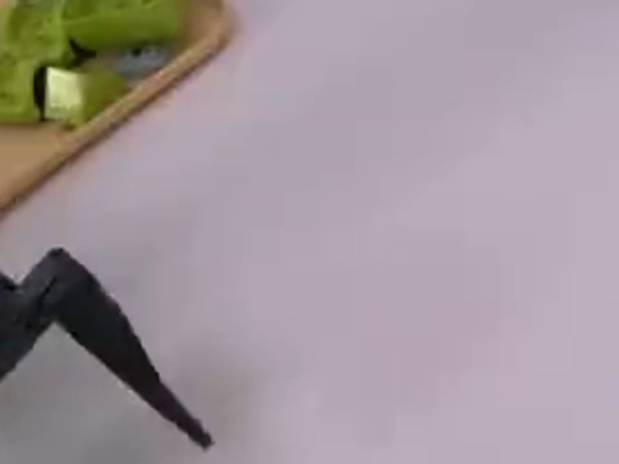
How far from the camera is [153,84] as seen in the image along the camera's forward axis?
544 millimetres

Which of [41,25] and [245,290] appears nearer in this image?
[245,290]

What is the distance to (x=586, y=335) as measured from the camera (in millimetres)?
372

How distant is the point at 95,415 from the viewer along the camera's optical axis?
0.422 m

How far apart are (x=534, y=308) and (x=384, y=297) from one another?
0.071 metres

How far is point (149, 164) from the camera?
1.699 ft

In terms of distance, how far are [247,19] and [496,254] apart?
248mm

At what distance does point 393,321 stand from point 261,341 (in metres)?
0.064

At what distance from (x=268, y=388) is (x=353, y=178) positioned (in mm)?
126

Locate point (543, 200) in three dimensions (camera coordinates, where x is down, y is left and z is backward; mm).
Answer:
(-15, -114, -423)

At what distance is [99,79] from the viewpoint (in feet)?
1.756

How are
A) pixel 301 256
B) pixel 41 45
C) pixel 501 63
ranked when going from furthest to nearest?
pixel 41 45 → pixel 501 63 → pixel 301 256

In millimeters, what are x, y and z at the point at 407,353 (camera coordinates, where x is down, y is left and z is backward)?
(55, -44, -393)

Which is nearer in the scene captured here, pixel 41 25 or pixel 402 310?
pixel 402 310

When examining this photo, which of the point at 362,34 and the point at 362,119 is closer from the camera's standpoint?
the point at 362,119

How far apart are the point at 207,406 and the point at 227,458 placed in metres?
0.030

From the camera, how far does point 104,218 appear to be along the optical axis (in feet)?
1.646

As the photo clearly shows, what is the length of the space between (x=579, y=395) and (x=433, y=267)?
0.096 m

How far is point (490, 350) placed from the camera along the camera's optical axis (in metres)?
0.381

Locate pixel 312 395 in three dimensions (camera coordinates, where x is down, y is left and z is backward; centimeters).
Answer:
(7.4, -0.2, -39.4)

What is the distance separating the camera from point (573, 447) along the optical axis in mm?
342

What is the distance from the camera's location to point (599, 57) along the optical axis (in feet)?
1.544

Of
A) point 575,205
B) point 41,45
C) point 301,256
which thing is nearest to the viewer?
point 575,205
